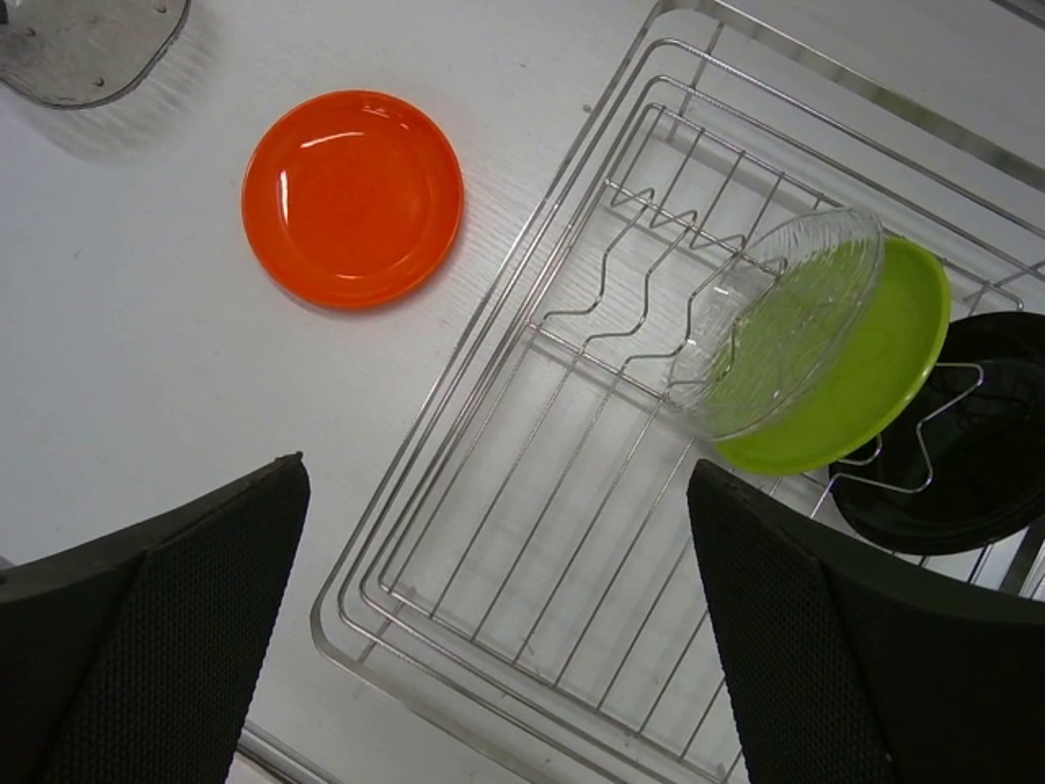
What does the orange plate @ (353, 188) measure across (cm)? 15.2 centimetres
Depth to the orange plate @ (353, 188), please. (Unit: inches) 17.4 inches
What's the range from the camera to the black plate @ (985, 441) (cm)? 32.8 centimetres
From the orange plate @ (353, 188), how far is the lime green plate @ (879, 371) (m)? 0.346 metres
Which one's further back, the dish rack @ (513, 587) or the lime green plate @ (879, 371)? The dish rack
